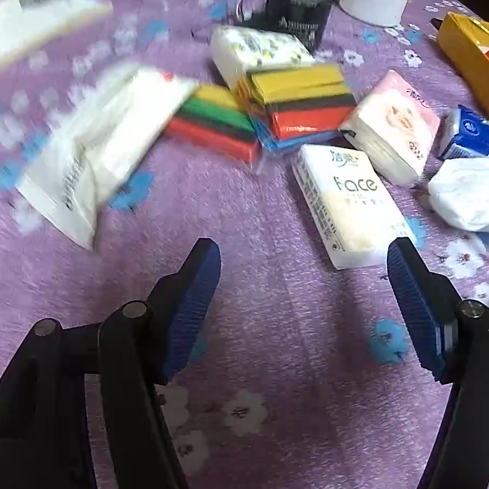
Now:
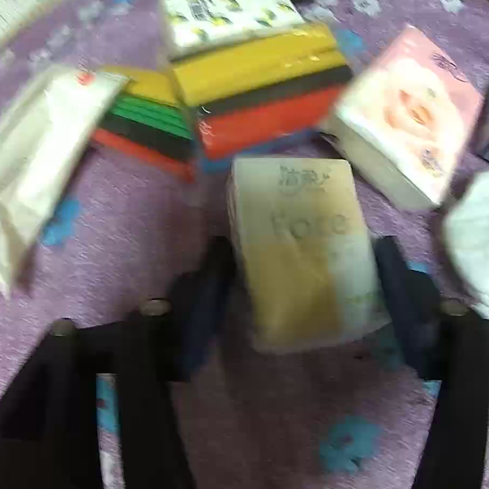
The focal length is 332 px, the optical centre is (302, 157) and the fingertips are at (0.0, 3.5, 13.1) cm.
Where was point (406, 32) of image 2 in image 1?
[389, 74]
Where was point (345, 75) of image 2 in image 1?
[351, 99]
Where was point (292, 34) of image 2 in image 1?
[315, 69]
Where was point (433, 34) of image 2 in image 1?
[404, 78]
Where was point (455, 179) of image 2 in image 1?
[426, 170]
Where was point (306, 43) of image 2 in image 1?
[326, 75]
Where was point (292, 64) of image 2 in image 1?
[320, 87]
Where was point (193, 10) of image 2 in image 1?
[248, 43]
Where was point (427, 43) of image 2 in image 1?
[403, 82]
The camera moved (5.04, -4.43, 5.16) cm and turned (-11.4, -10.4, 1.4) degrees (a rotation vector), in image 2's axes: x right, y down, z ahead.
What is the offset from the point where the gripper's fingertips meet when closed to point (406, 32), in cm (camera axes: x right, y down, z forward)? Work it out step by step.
Match in image 1: (389, 74)
Lens distortion: significant, but it mostly cancels in the depth
With the camera's turn undone = (389, 74) rotated by (11.4, 10.4, -1.4) degrees = (464, -13)
Disparity in x = 464 - 406 = 58 px
Pixels from centre = 464 - 302 = 162 px
Depth = (focal length · move right - pixels from centre · move ahead) / disparity = (332 · 5.04 - 162 · 5.16) / 58 = (1673.28 - 835.92) / 58 = 837.36 / 58 = 14.4 cm
Right of the camera ≈ 4.9 cm
Down from the camera ≈ -5.9 cm
Offset = (right, down, depth) - fingertips = (4.9, -5.9, 14.4) - (0.0, 3.5, 13.1) = (4.9, -9.4, 1.3) cm
If I closed now, would that point be between the fingertips? no
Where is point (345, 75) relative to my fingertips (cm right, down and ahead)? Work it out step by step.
Match in image 1: (351, 99)
Lens distortion: small
With the camera's turn undone = (351, 99) rotated by (11.4, 10.4, -1.4) degrees = (418, 21)
Disparity in x = 418 - 345 = 73 px
Pixels from centre = 418 - 302 = 116 px
Depth = (focal length · move right - pixels from centre · move ahead) / disparity = (332 · 5.04 - 116 · 5.16) / 73 = (1673.28 - 598.56) / 73 = 1074.72 / 73 = 14.7 cm
Right of the camera = (x - centre x) · depth / focal length = (345 - 302) · 14.7 / 332 = 1.9 cm
Down from the camera = (y - centre y) · depth / focal length = (75 - 157) · 14.7 / 332 = -3.6 cm
Offset = (right, down, depth) - fingertips = (1.9, -3.6, 14.7) - (0.0, 3.5, 13.1) = (1.9, -7.1, 1.6) cm
If I closed now, would that point be between the fingertips? no
